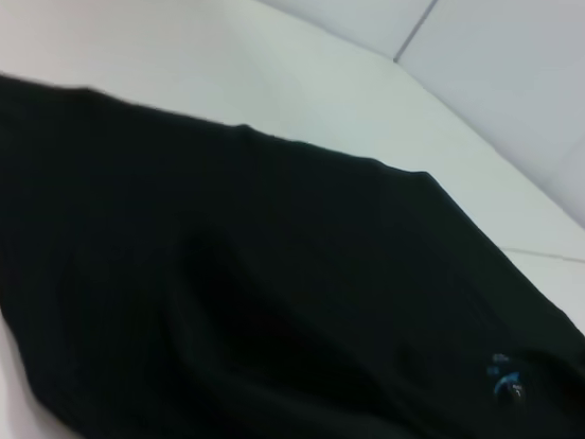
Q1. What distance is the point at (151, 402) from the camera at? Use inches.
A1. The camera is 10.6in from the point at (151, 402).

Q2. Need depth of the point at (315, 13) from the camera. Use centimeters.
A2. Depth: 109.2cm.

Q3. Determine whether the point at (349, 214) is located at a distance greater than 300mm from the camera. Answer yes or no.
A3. yes

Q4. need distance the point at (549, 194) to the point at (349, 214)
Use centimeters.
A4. About 61.1cm, straight-line.

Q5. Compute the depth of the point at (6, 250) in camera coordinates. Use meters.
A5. Depth: 0.296m.

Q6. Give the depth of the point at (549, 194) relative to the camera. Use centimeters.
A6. Approximately 102.7cm.

